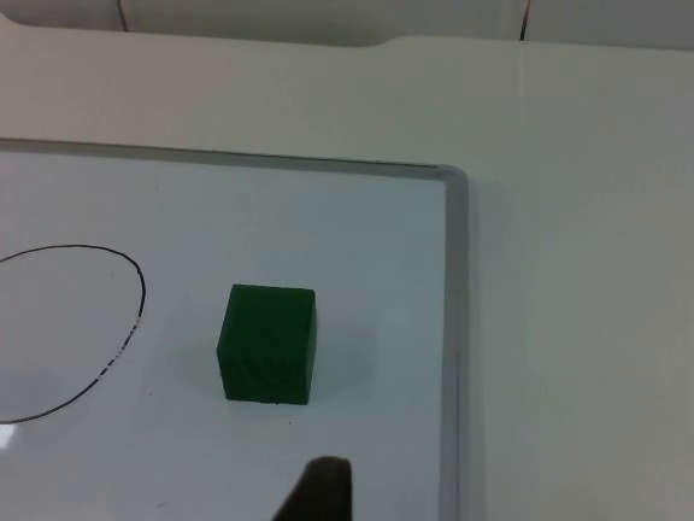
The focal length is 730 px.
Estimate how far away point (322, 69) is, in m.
0.68
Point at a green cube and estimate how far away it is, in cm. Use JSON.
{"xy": [268, 341], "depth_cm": 39.8}
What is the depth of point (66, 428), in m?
0.42
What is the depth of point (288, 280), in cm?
49.9
